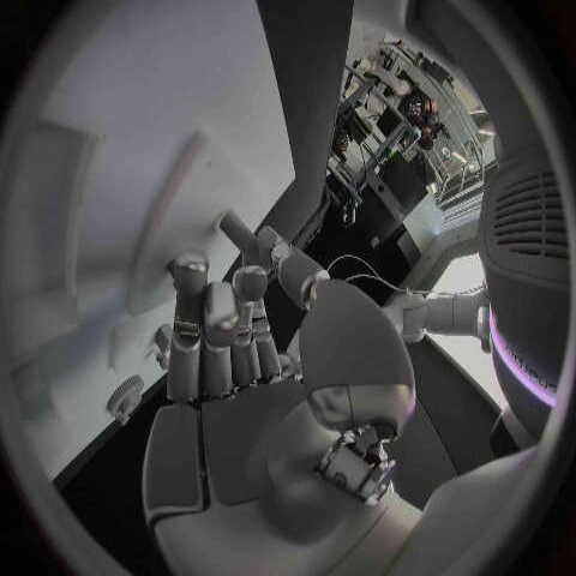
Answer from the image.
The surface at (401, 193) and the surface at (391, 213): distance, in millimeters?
129 mm

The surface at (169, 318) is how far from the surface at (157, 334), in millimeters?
20 mm

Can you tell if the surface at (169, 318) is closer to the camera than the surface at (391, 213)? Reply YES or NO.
YES

